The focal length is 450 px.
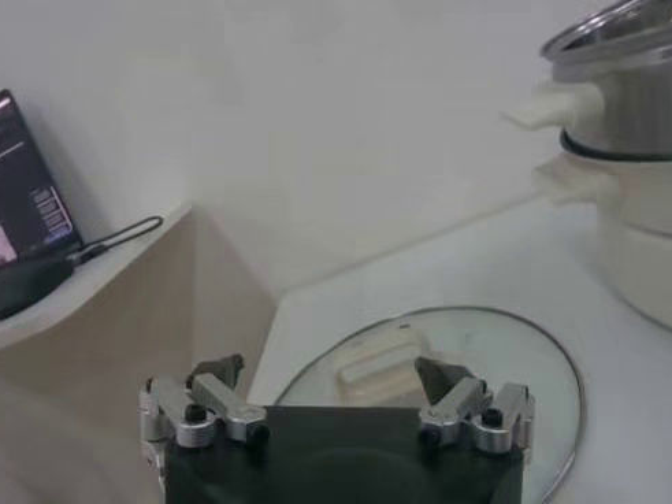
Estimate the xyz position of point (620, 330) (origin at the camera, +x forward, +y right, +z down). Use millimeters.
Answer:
(370, 228, 63)

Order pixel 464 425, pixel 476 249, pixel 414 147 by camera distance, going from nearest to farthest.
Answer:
1. pixel 464 425
2. pixel 476 249
3. pixel 414 147

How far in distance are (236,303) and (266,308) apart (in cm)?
5.2

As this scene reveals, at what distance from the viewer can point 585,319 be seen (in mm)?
398

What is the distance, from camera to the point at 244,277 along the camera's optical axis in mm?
734

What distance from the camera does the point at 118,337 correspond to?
0.795 metres

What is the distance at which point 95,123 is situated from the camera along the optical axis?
0.653 meters

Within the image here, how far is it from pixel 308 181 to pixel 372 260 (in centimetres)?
15.6

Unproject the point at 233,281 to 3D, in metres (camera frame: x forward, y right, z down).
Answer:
(0.739, -0.171, 0.049)

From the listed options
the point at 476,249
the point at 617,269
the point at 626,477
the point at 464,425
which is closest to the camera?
the point at 464,425

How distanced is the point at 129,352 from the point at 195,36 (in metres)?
0.554

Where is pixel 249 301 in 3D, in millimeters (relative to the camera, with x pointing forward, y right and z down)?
(752, -146, 84)

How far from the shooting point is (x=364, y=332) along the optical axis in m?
0.527

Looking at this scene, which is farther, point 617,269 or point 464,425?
point 617,269

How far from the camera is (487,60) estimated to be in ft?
1.931

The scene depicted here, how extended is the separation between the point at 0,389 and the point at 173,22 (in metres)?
0.792

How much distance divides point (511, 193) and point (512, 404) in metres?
0.537

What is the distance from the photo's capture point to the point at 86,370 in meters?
0.830

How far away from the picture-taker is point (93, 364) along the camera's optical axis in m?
0.824

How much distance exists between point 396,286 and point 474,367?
206 mm

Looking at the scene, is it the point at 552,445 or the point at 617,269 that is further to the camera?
the point at 617,269

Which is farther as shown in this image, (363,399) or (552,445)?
(363,399)

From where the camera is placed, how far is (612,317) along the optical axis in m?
0.388
